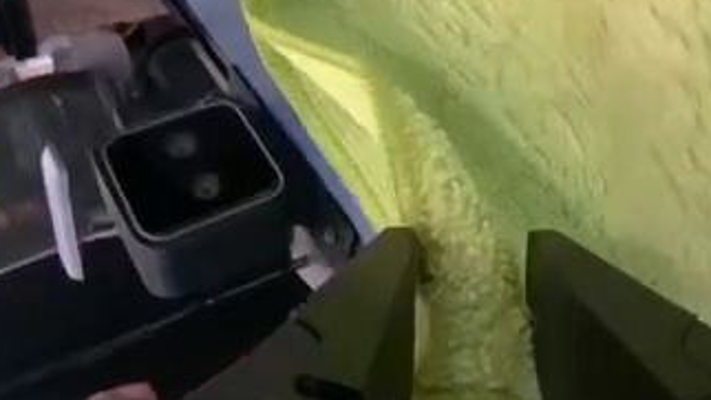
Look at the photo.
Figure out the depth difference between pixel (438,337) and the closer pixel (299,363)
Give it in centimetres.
About 4.8 centimeters.
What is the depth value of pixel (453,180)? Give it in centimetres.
About 11.5 centimeters.
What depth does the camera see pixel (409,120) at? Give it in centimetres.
About 11.9 centimeters.
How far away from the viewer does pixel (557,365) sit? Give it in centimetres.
About 8.9 centimeters.
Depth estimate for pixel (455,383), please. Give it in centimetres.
About 11.5 centimeters.
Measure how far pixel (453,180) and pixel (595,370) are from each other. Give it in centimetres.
About 4.6 centimeters.
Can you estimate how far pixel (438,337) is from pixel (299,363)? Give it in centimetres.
About 5.2 centimeters.
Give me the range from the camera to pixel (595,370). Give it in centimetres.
About 7.6 centimeters.
